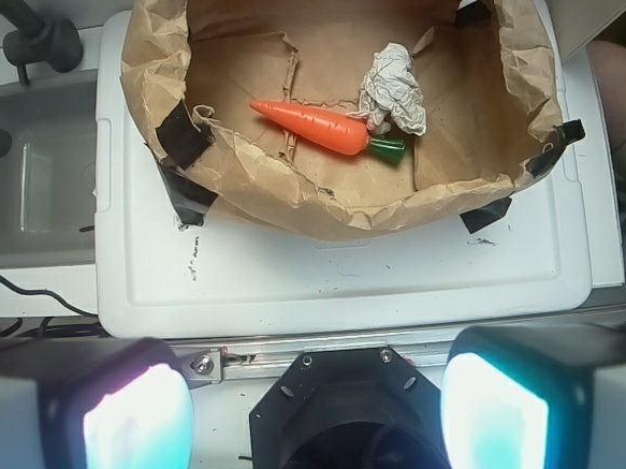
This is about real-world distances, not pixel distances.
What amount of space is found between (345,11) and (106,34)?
0.213m

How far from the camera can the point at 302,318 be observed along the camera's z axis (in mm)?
280

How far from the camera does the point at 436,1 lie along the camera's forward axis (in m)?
0.288

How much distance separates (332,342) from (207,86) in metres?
0.237

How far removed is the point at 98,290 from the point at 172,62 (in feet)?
0.635

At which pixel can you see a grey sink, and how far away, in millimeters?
(30, 177), 300 millimeters

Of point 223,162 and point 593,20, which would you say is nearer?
point 223,162

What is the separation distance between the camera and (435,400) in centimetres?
25.8

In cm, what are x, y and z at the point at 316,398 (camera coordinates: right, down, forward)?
(0.2, 11.6, 24.8)

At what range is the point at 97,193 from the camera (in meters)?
0.287

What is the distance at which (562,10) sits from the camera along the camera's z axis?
284 millimetres

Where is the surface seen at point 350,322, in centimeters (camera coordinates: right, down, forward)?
(3.0, 6.9, 28.0)

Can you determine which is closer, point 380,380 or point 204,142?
point 204,142

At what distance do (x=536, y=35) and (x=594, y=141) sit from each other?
0.164 m

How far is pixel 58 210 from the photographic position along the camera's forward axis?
0.296 meters

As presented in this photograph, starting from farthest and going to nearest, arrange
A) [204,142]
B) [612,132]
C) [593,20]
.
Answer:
[612,132] → [593,20] → [204,142]

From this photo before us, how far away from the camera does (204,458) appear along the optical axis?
10.69 inches

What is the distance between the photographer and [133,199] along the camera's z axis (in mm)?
287
